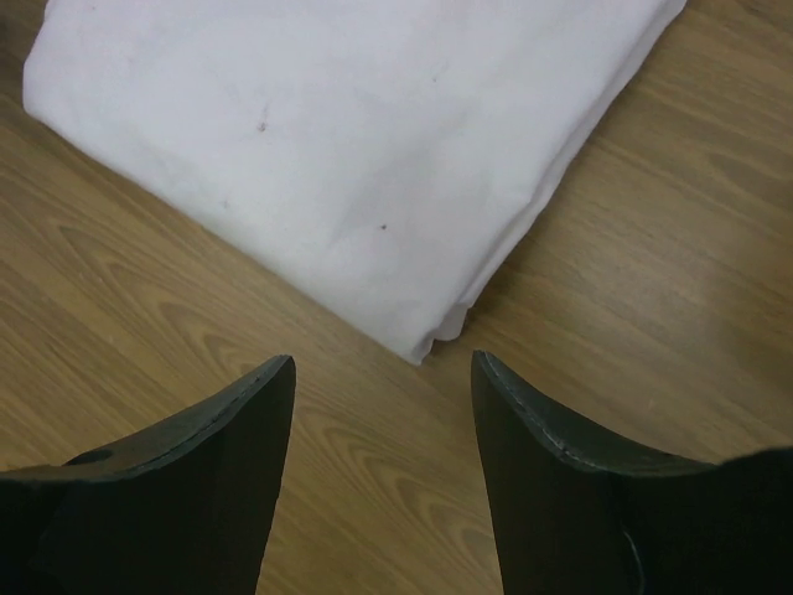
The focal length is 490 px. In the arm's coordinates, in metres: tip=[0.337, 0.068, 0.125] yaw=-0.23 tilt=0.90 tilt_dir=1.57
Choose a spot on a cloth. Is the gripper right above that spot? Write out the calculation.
Cloth: at (376, 148)
Spot straight below the gripper: (431, 342)
Offset right in the picture ≈ -0.021 m
Offset up in the picture ≈ 0.085 m
Picture right, in the arm's axes = (cos(yaw), sin(yaw)) = (cos(-0.23), sin(-0.23)) = (0.974, -0.228)
Picture up, in the arm's axes = (-sin(yaw), cos(yaw)) = (0.228, 0.974)
Move = offset right × picture right + offset up × picture up = -0.021 × (0.974, -0.228) + 0.085 × (0.228, 0.974) = (-0.001, 0.088) m
Target = tip + move = (0.337, 0.068) + (-0.001, 0.088) = (0.336, 0.156) m
Length of the move = √((-0.001)² + 0.088²) = 0.088 m
Lined up (within 0.02 m)? 0.088 ≥ 0.02, so no
